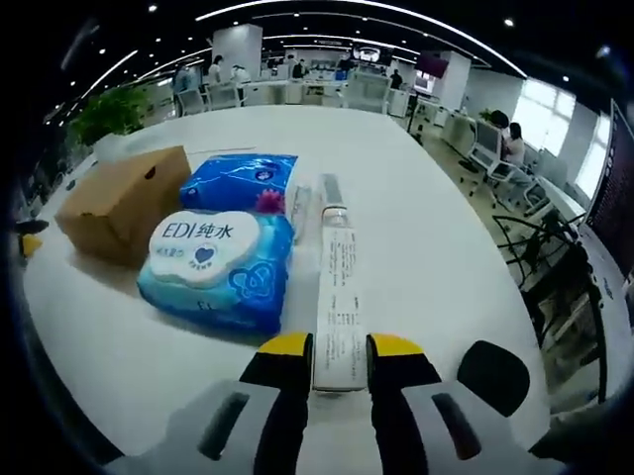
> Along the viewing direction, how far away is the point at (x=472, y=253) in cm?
25.2
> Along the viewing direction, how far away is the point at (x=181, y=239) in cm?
13.9
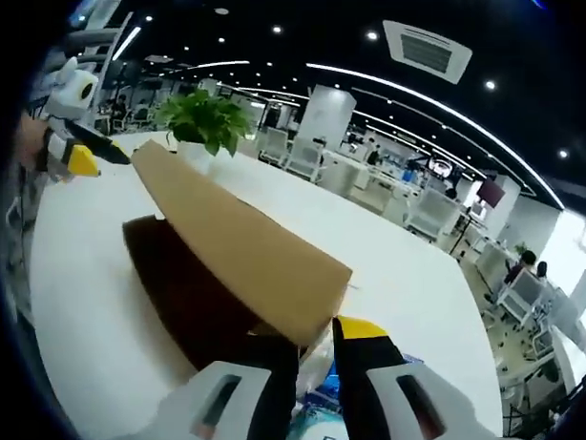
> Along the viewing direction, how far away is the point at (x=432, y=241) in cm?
196.8
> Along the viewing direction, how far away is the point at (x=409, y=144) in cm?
486.7
